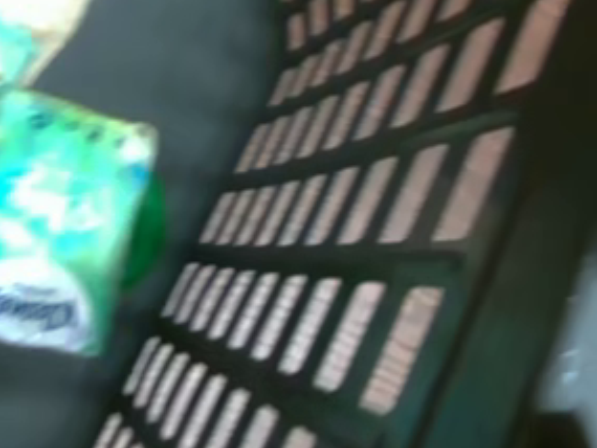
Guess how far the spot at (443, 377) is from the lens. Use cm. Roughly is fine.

~12 cm

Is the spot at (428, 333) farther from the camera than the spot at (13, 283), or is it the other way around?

the spot at (13, 283)

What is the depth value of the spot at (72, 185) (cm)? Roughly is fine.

~20 cm

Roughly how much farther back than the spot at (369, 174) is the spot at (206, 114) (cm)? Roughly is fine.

~14 cm

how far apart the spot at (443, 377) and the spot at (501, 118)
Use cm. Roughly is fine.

~6 cm

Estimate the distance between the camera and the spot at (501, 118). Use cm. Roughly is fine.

~14 cm

